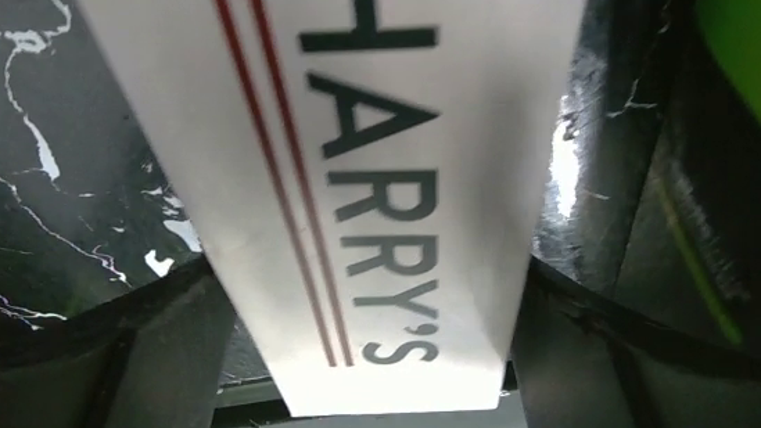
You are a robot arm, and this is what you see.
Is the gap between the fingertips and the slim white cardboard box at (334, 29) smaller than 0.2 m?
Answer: yes
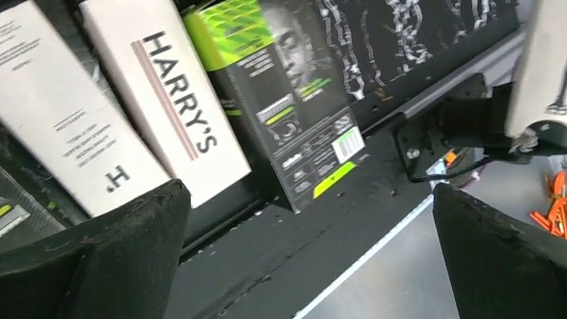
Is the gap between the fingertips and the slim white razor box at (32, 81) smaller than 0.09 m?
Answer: no
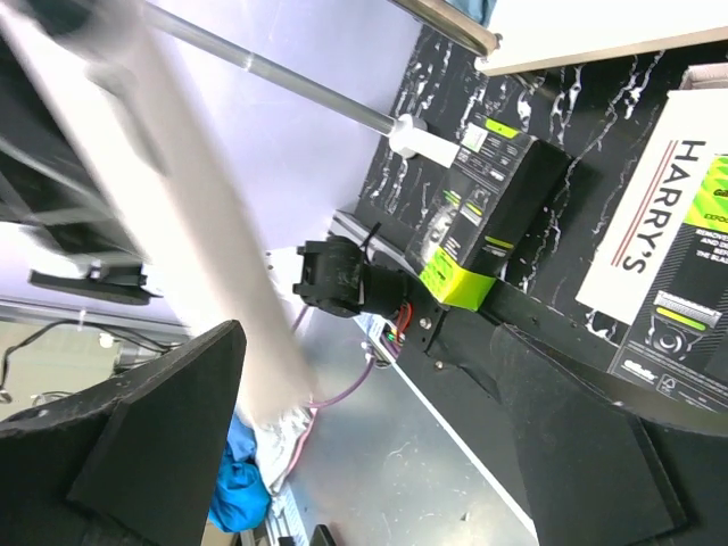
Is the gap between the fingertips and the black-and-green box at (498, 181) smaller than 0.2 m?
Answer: no
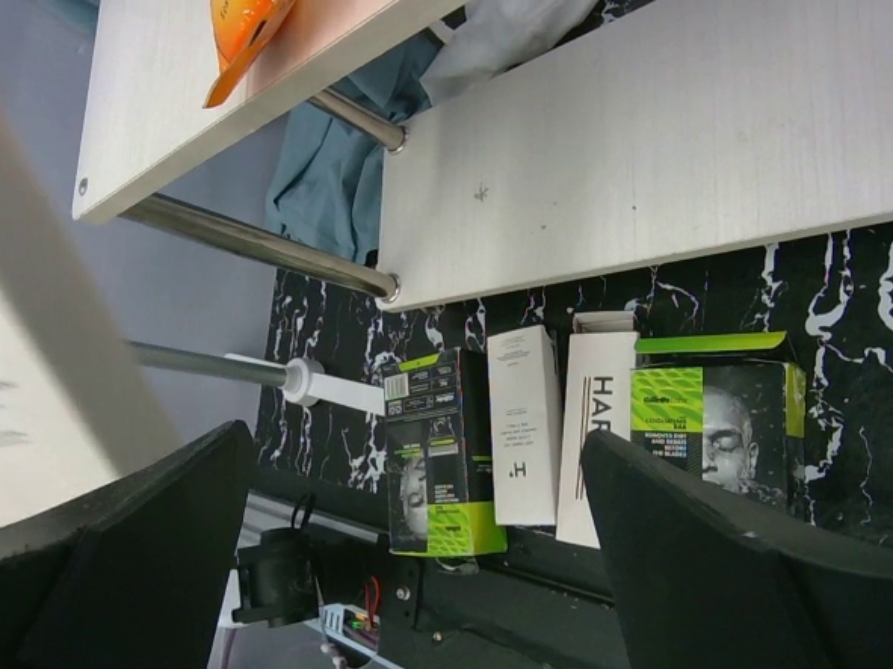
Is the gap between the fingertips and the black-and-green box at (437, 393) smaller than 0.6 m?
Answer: yes
